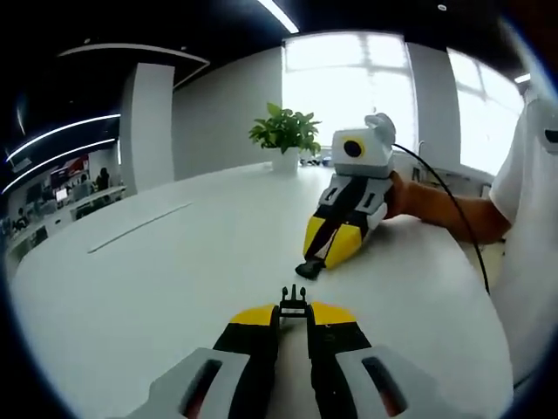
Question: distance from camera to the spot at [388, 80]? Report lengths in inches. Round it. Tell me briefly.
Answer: The range from the camera to the spot at [388, 80] is 60 in.

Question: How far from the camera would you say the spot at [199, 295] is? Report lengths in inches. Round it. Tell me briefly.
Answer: The z-distance from the camera to the spot at [199, 295] is 5 in.

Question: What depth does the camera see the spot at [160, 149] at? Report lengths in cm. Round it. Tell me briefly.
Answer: Relative to the camera, the spot at [160, 149] sits at a depth of 200 cm.

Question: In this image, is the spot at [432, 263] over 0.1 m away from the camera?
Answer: Yes.

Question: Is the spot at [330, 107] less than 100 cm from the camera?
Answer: No.

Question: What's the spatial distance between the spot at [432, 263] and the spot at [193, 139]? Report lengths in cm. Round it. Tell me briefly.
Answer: The distance from the spot at [432, 263] to the spot at [193, 139] is 353 cm.

